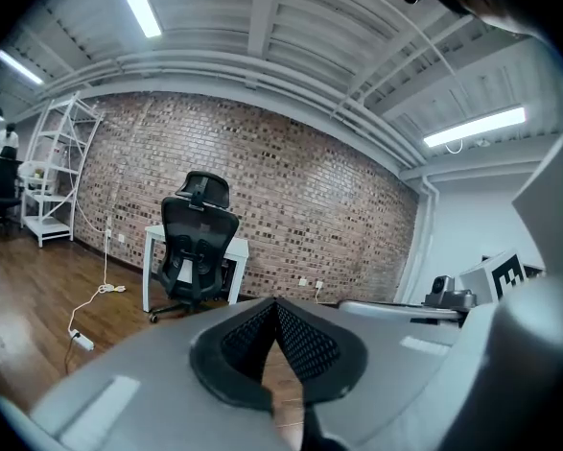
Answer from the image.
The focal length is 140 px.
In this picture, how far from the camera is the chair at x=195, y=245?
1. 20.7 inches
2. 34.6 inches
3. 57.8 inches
2
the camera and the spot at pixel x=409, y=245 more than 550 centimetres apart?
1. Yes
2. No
2
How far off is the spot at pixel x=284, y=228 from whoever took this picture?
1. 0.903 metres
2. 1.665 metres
2
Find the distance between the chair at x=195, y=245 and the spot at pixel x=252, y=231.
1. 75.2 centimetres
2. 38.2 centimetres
1
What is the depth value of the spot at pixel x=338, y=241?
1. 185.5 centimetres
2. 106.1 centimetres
1
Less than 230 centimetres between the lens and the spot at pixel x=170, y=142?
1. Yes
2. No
1
